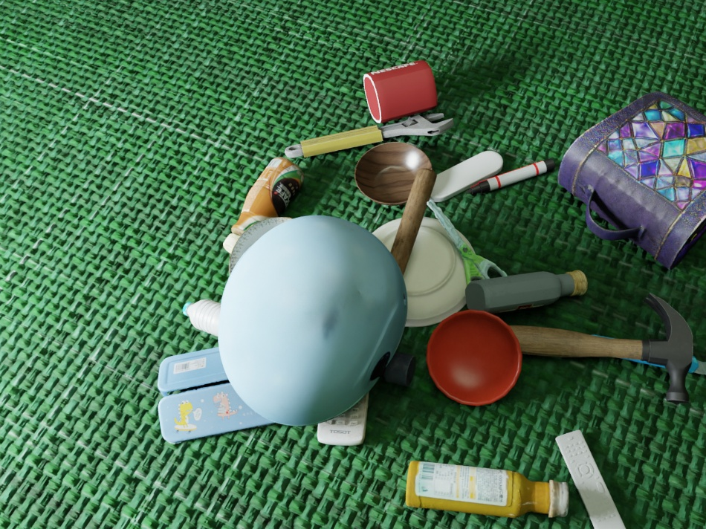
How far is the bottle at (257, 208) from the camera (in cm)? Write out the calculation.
Opposite edges: (293, 163), (228, 253)
Physical span parallel to the image plane ≈ 16.7 cm
Span in pixels = sqrt((293 - 228)^2 + (253 - 163)^2) = 111 px
Focal length ≈ 680 px
Distance = focal length * physical span / span in pixels = 680 * 16.7 / 111 = 102.3 cm
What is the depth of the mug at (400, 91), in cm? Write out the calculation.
Opposite edges: (366, 100), (435, 82)
Physical span parallel to the image plane ≈ 11.6 cm
Span in pixels = sqrt((435 - 366)^2 + (100 - 82)^2) = 71 px
Distance = focal length * physical span / span in pixels = 680 * 11.6 / 71 = 111.1 cm
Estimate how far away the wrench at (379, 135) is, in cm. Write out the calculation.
Opposite edges: (285, 149), (453, 120)
Physical span parallel to the image plane ≈ 27.4 cm
Span in pixels = sqrt((453 - 285)^2 + (149 - 120)^2) = 170 px
Distance = focal length * physical span / span in pixels = 680 * 27.4 / 170 = 109.6 cm
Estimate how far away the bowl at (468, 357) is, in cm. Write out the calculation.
Opposite edges: (473, 310), (473, 406)
Physical span parallel to the image plane ≈ 12.4 cm
Span in pixels = 406 - 310 = 96 px
Distance = focal length * physical span / span in pixels = 680 * 12.4 / 96 = 87.8 cm
